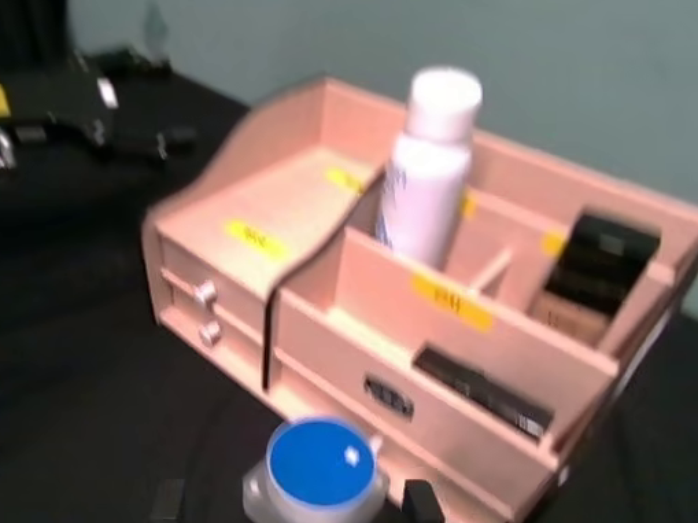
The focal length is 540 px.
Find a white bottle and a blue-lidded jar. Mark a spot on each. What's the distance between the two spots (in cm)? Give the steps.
White bottle: at (425, 169), depth ≈ 27.8 cm
Blue-lidded jar: at (316, 490), depth ≈ 25.4 cm
Offset across the image ≈ 16.9 cm
Depth offset = 27.8 - 25.4 = 2.4 cm
Total distance = sqrt(offset across the image^2 + depth offset^2) = sqrt(16.9^2 + 2.4^2) = 17.1 cm
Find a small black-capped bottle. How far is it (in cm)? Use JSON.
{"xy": [597, 269], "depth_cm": 26.0}
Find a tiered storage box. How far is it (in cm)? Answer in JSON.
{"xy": [246, 202], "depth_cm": 38.2}
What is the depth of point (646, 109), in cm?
40.9
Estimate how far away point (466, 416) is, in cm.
24.9
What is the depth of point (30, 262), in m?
0.458
